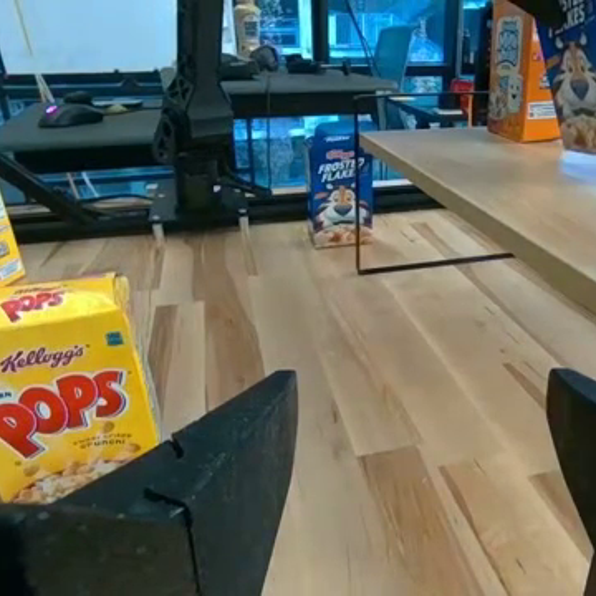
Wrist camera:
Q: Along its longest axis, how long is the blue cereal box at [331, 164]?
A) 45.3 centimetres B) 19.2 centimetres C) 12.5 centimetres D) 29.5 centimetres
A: C
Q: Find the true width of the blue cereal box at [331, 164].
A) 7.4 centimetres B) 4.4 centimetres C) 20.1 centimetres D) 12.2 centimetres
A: A
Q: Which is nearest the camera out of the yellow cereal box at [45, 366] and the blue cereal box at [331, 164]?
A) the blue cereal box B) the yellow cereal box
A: B
